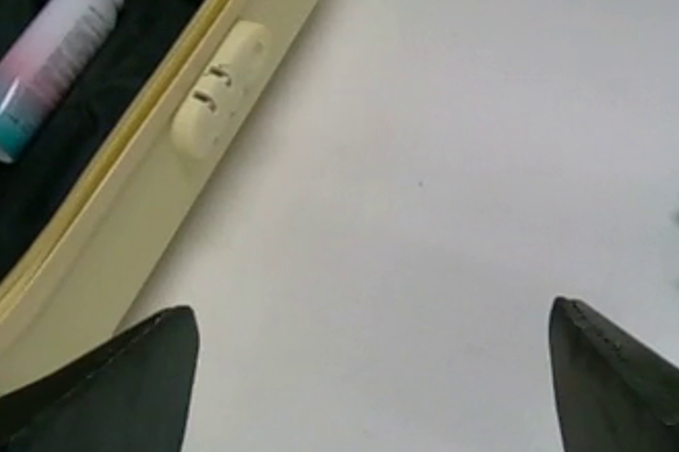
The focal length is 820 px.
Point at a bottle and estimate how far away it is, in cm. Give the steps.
Pixel: (27, 85)
Endpoints: (21, 37), (75, 78)
Span in pixels = √((75 − 21)² + (78 − 37)²) = 68 px
True span ≈ 4.3 cm
Distance from the camera = focal length × true span ÷ span in pixels = 820 × 4.3 ÷ 68 = 51.9 cm
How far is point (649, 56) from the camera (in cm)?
47.2
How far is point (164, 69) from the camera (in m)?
0.381
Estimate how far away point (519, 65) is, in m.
0.489
